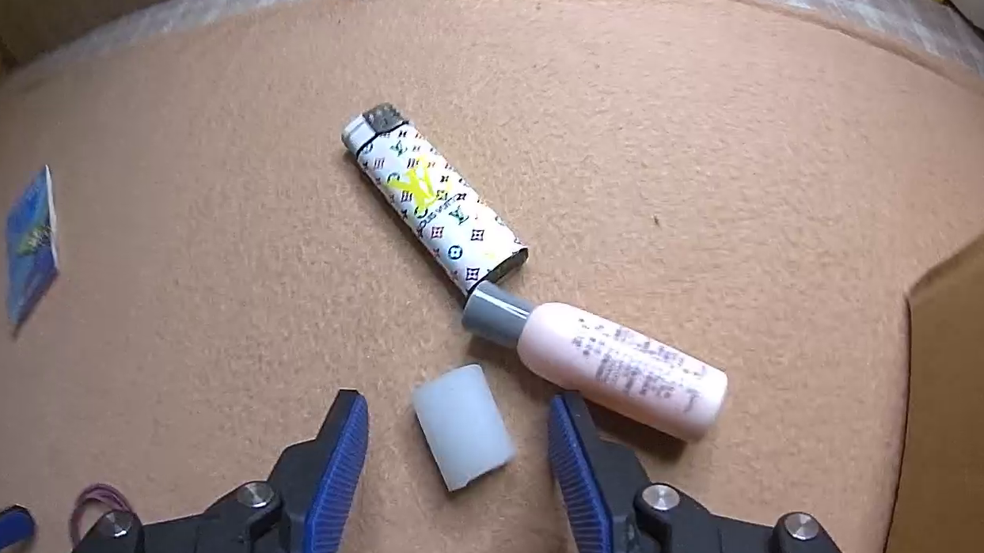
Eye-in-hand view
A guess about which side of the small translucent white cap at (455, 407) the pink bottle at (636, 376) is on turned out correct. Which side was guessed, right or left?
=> Right.
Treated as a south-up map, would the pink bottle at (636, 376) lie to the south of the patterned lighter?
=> No.
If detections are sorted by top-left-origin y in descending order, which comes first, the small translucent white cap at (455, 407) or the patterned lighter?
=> The small translucent white cap.
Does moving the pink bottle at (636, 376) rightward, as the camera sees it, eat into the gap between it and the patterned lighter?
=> No.
